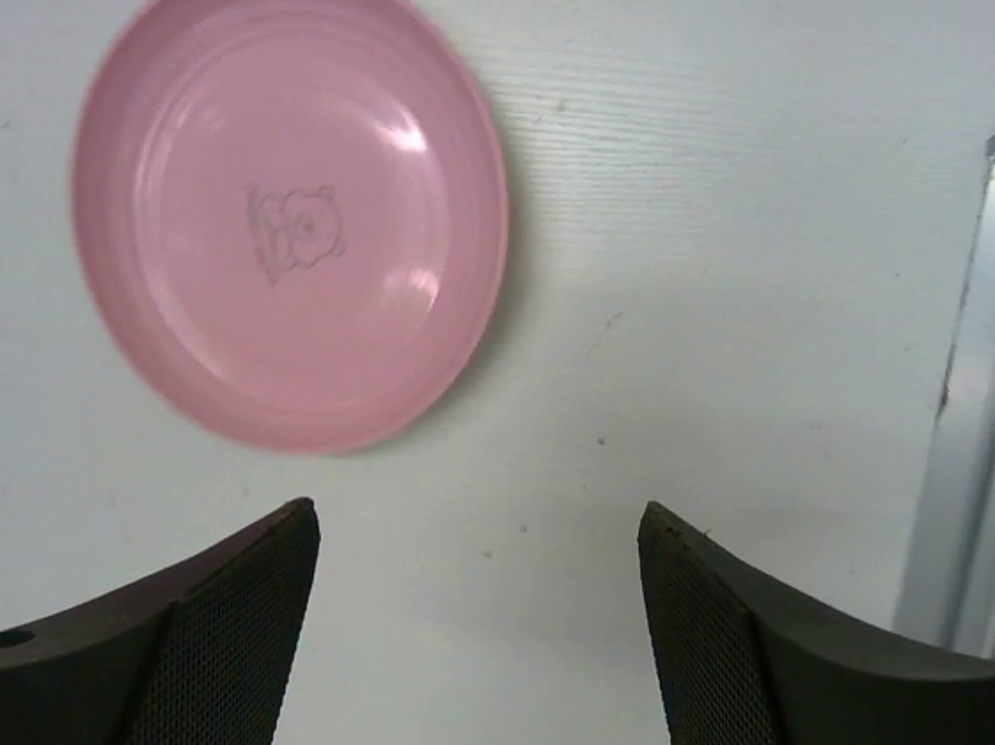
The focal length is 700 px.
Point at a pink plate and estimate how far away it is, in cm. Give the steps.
Location: (289, 203)
Edges: (75, 226), (506, 226)
Size in pixels = 506 − 75 = 431 px
Real size ≈ 19.6 cm
Depth = focal length × real size ÷ size in pixels = 700 × 19.6 ÷ 431 = 31.8 cm
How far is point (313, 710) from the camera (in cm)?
37.7
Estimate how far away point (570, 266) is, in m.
0.31
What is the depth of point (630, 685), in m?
0.34
